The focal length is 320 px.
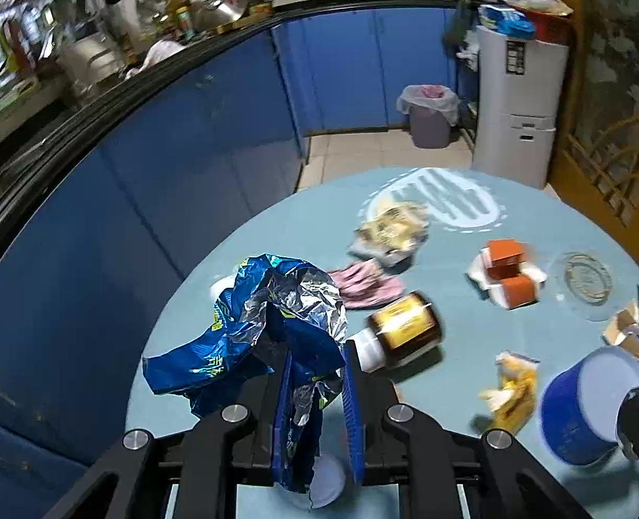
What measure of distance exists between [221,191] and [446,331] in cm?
63.7

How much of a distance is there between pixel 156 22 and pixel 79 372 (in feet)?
4.629

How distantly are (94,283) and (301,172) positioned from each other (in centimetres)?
130.4

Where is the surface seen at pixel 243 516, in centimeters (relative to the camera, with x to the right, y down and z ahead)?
(-5.4, 18.2, 17.1)

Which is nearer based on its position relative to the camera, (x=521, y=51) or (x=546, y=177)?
(x=521, y=51)

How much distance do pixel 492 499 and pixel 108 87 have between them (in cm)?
123.2

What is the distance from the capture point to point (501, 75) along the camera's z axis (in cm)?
88.1

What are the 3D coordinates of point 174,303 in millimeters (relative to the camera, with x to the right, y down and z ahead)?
(-157, 46, 322)

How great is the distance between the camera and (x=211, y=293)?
0.322m

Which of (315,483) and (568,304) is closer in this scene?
(315,483)

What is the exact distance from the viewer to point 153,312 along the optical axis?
1.566ft

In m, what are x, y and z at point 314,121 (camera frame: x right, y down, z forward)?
(-0.029, -0.800, 1.753)

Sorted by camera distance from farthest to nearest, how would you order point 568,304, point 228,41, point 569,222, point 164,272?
point 228,41 > point 164,272 > point 569,222 > point 568,304

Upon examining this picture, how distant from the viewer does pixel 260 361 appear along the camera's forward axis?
11.4 centimetres

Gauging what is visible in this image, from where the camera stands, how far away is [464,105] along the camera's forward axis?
57.82 inches

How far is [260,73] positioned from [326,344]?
1149 millimetres

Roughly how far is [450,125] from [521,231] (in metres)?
1.403

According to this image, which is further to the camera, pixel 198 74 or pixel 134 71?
pixel 134 71

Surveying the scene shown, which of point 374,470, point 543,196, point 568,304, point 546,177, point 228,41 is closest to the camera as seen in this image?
point 374,470

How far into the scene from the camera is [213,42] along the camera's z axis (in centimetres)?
73.0

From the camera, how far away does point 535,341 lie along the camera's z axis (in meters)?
0.221

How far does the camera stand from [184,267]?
579 millimetres

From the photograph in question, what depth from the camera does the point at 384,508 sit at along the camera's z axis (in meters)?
0.163
